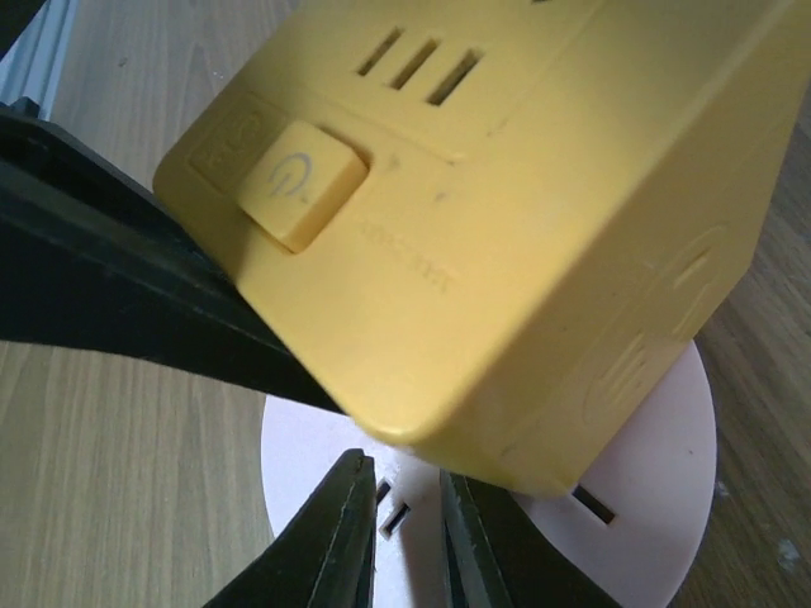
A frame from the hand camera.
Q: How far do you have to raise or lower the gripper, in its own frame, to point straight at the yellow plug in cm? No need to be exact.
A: Up: 6 cm
